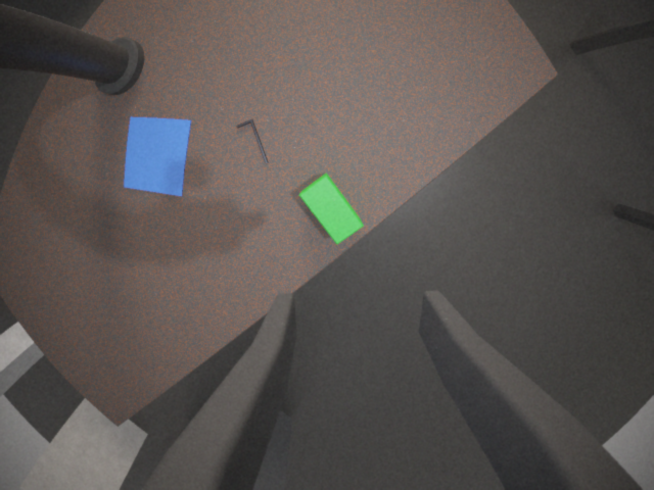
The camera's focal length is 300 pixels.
Estimate how far from the lens the surface at (x=8, y=250) is. Answer in m. Digits only. Answer: 0.406
How far off is the block at (x=331, y=208) from whoever took this picture (m)? Digits only. Answer: 0.342
Does the surface at (x=568, y=225) lie farther from the camera than the tile at (x=156, y=154)? Reply YES or NO. Answer: YES
Calculate the distance from the tile at (x=156, y=154) to the surface at (x=184, y=185). Answer in m. Digits only. Answer: 0.063
Tell me which of the surface at (x=217, y=275) and the hex key at (x=257, y=137) sits nearer to the lens. Answer: hex key at (x=257, y=137)
